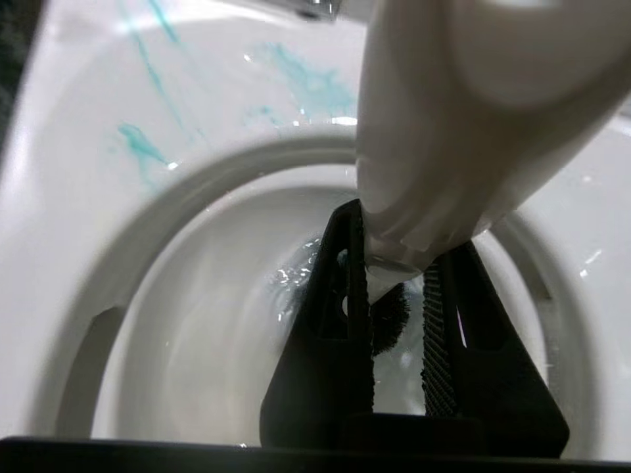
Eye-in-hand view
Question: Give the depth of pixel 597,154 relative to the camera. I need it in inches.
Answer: 8.3 inches

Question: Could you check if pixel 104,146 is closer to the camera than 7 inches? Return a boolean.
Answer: false

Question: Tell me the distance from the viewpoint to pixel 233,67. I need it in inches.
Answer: 8.8 inches

